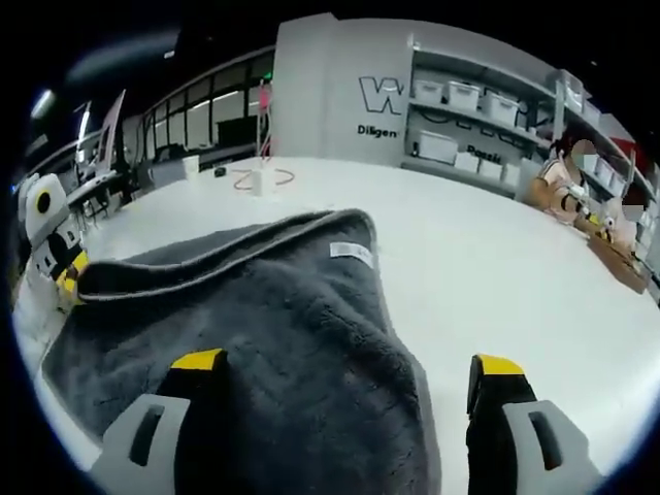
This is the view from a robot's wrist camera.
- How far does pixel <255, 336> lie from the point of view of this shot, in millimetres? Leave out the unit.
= 147
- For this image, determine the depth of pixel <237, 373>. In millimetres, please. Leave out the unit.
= 117
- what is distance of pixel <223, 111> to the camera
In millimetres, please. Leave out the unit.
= 2847
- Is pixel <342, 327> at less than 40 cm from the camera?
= yep
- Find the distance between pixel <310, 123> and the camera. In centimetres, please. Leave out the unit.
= 224.4
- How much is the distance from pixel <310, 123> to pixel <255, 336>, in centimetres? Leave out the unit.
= 268.5
